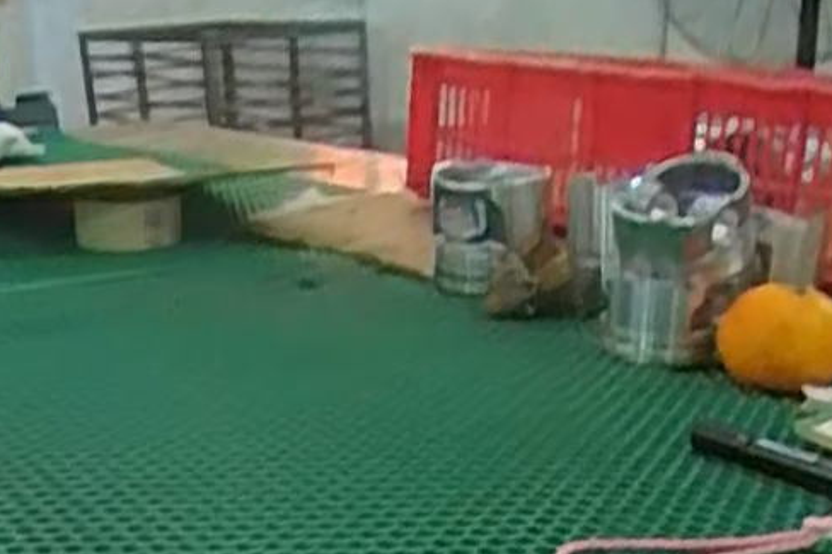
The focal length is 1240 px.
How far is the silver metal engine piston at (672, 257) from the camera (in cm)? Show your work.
Edge pixels: (683, 154), (682, 366)
Actual span ~ 13.8 cm
Apparent span = sqrt((683 - 682)**2 + (366 - 154)**2) = 212 px
Distance = focal length * actual span / apparent span = 1240 * 13.8 / 212 = 80.7 cm
